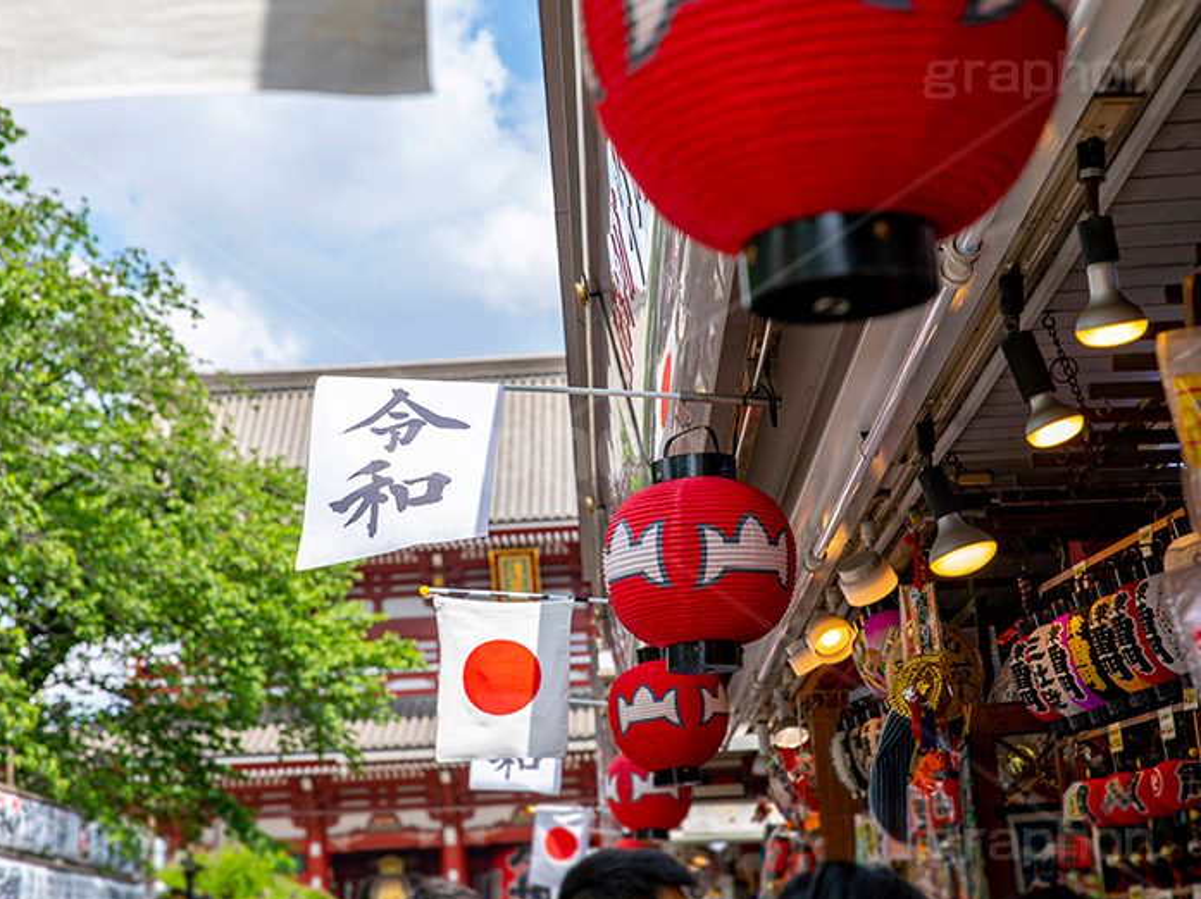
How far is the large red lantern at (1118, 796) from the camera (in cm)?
522.7
